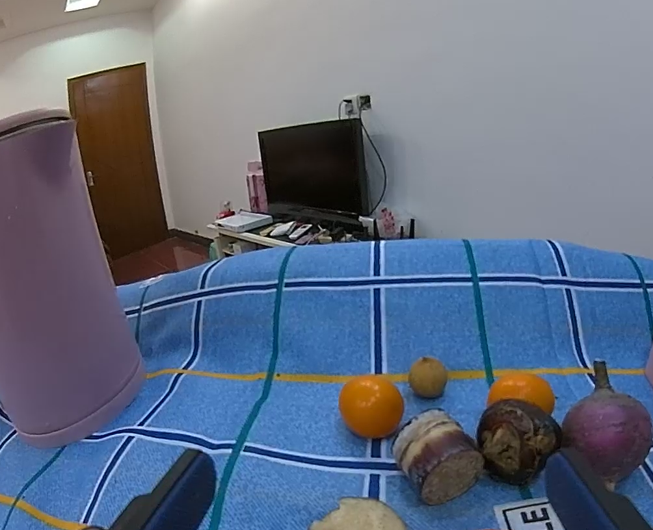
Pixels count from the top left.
<question>dist the blue checked cloth @ column 326, row 312 to the purple turnip @ column 609, row 432? Use a full sentence.</question>
<answer>Measured point to point, the blue checked cloth @ column 326, row 312 and the purple turnip @ column 609, row 432 are 21.6 cm apart.</answer>
<question>Give the 3D distance separating the surface at column 262, row 278 and the surface at column 103, row 458. Use a full sentence.</question>
<answer>As the crow flies, the surface at column 262, row 278 to the surface at column 103, row 458 is 19.3 cm.</answer>
<question>How much distance separates the camera from the blue checked cloth @ column 326, row 312? Use a full sentence.</question>
<answer>From the viewpoint of this photo, the blue checked cloth @ column 326, row 312 is 30.7 cm away.</answer>
<question>Find the distance between the purple turnip @ column 609, row 432 and the camera. Use a full sentence.</question>
<answer>The purple turnip @ column 609, row 432 lies at roughly 13.8 cm from the camera.</answer>
<question>distance from camera to the surface at column 103, row 458? Use a full sentence.</question>
<answer>The range from the camera to the surface at column 103, row 458 is 20.1 cm.</answer>
<question>Who's closer to the camera, the surface at column 528, row 143 or the surface at column 122, row 354? Use a full sentence.</question>
<answer>Between the surface at column 122, row 354 and the surface at column 528, row 143, the nearer to the camera turns out to be the surface at column 122, row 354.</answer>
<question>The surface at column 480, row 79 and the surface at column 222, row 241: distance? Use a full sentence.</question>
<answer>The estimated distance from the surface at column 222, row 241 to the surface at column 480, row 79 is 174.0 cm.</answer>
<question>Can you tell if the surface at column 222, row 241 is closer to the camera than the surface at column 262, row 278?</question>
<answer>no</answer>
